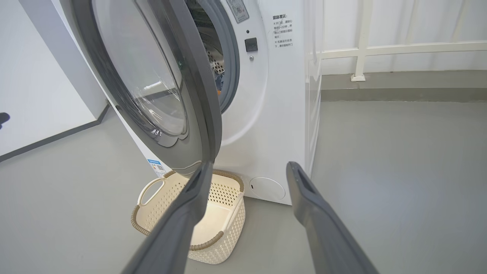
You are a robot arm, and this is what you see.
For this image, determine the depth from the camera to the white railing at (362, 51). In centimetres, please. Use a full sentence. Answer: The camera sees the white railing at (362, 51) at a depth of 90.6cm.
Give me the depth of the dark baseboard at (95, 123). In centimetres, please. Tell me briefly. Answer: The dark baseboard at (95, 123) sits 129.8cm from the camera.
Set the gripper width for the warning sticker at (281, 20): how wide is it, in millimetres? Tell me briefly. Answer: For the warning sticker at (281, 20), the width is 30mm.
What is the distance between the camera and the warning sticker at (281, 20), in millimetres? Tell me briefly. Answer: The depth of the warning sticker at (281, 20) is 285mm.
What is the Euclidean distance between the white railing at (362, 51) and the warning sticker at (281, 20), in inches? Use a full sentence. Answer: The Euclidean distance from the white railing at (362, 51) to the warning sticker at (281, 20) measures 33.4in.
